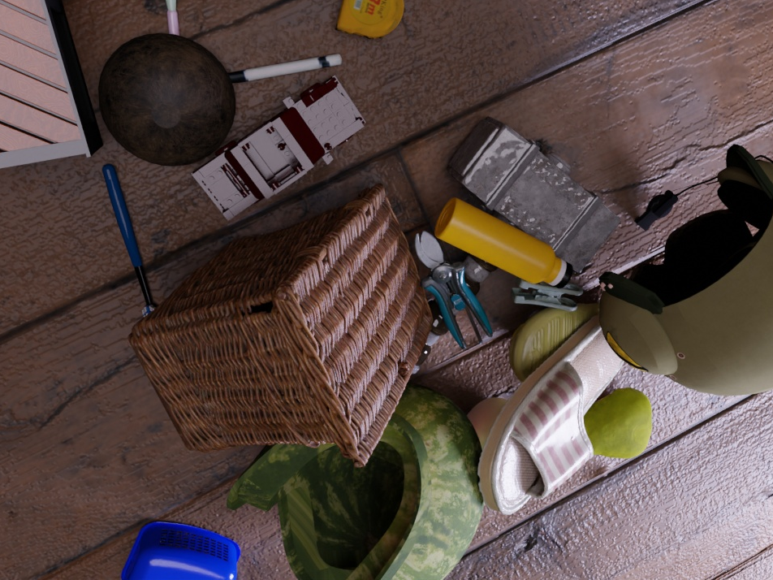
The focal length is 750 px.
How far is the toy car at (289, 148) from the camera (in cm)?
72.4
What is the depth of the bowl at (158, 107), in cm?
67.9
